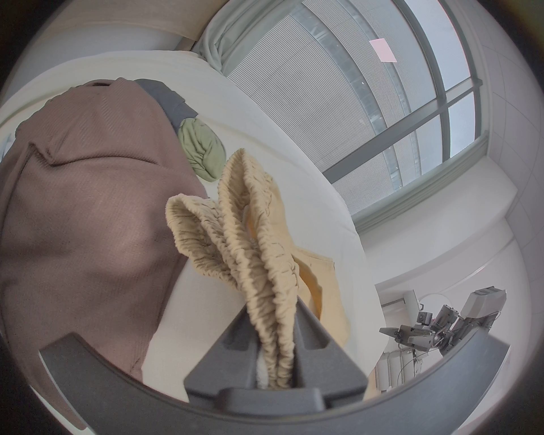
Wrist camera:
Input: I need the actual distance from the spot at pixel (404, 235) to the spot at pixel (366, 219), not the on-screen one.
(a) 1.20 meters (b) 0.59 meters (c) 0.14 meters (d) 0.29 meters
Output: b
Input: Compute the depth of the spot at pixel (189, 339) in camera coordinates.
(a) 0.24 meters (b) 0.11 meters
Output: b
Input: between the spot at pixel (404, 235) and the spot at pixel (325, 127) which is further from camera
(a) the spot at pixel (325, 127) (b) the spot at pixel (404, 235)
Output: b
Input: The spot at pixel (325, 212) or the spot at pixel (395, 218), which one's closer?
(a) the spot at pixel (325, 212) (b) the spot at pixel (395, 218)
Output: a
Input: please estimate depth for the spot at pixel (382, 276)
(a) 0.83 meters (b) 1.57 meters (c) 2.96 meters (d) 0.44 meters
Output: b
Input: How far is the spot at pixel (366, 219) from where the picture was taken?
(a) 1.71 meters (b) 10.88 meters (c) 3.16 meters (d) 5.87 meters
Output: a
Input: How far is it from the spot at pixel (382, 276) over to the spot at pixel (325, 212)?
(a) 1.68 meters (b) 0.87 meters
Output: a
